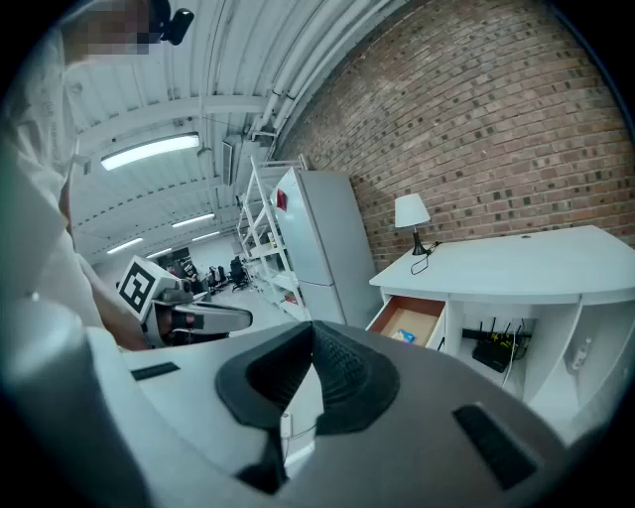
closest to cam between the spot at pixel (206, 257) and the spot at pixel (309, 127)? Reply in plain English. The spot at pixel (309, 127), I think.
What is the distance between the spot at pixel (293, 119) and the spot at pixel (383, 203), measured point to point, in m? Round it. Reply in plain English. It's about 1.7 metres.
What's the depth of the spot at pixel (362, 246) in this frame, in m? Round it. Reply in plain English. 1.3 metres from the camera.
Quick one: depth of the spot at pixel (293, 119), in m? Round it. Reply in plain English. That's 1.6 metres.
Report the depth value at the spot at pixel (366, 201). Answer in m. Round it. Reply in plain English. 1.3 metres.
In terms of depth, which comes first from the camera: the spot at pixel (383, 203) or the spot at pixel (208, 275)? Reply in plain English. The spot at pixel (383, 203) is closer.
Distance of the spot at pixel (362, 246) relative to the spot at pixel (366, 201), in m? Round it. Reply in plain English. Just about 0.4 metres.
